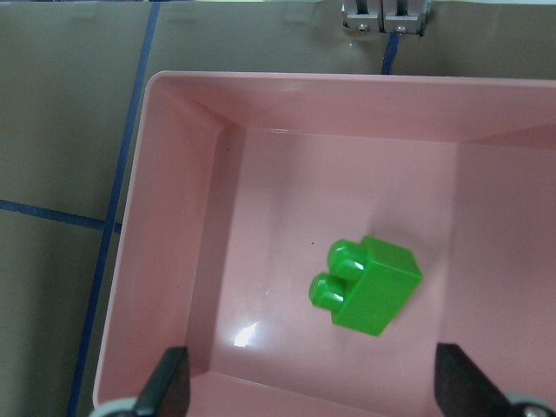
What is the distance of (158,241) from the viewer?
1.037 ft

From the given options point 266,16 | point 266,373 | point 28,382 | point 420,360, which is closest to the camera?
point 420,360

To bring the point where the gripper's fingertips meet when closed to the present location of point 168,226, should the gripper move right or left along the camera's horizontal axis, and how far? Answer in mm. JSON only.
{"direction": "left", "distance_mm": 101}

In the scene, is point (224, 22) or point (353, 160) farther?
point (224, 22)

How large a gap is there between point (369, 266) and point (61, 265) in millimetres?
324

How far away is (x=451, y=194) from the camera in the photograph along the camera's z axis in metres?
0.317

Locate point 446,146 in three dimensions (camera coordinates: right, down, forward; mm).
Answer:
(133, -50, 323)

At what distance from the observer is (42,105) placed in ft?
1.477

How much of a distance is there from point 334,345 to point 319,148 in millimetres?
166

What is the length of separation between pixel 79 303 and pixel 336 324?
269 mm

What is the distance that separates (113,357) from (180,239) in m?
0.104

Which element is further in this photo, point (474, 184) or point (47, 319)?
point (47, 319)

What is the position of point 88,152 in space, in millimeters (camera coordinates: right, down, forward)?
(-202, -59, 426)

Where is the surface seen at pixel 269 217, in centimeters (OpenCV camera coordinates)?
(-0.9, 0.8, 35.8)

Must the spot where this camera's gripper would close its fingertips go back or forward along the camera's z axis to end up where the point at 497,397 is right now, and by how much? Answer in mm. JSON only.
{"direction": "back", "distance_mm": 50}

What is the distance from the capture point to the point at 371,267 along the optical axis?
27.6 centimetres

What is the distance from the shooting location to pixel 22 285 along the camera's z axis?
17.03 inches

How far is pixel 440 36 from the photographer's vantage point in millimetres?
336

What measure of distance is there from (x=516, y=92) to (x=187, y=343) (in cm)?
32.0

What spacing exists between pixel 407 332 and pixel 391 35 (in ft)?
0.813

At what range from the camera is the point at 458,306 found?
30.8 cm

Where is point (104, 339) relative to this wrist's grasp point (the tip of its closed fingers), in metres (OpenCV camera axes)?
(-0.131, 0.032, 0.116)

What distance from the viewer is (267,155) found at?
36.5 centimetres

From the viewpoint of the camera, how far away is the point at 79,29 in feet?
1.465

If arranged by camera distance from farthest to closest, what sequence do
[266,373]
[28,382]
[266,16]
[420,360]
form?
[28,382], [266,16], [266,373], [420,360]

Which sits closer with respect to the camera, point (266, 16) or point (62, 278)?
point (266, 16)

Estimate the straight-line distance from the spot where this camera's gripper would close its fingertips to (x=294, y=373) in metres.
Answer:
0.195
